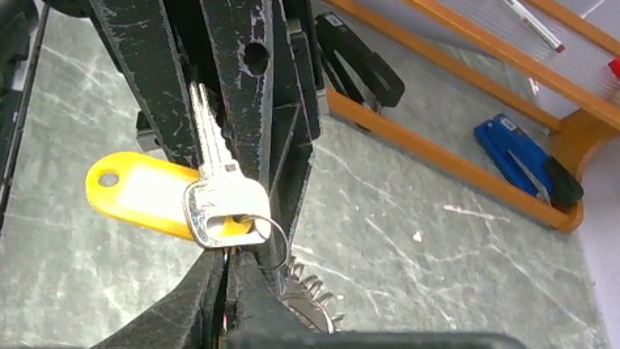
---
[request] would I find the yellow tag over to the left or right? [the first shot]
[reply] Left.
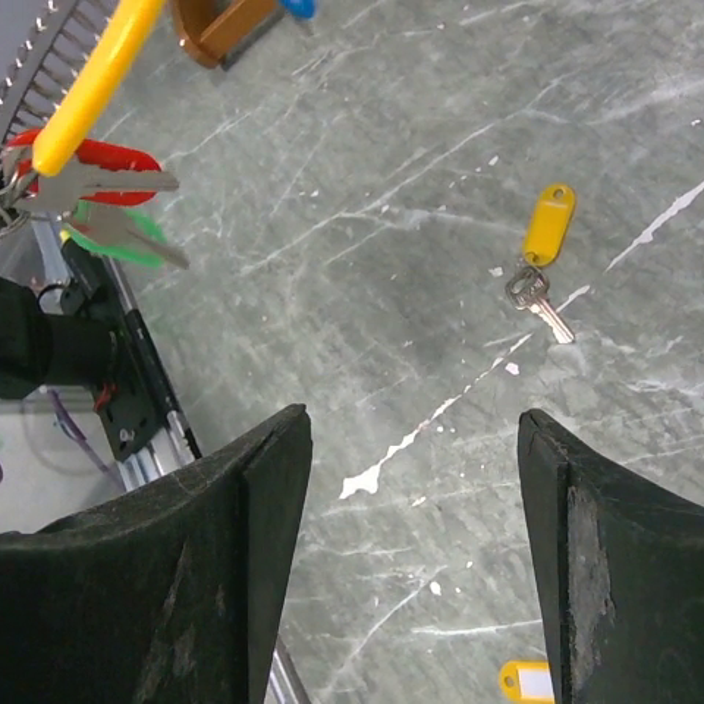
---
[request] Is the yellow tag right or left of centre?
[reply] Right.
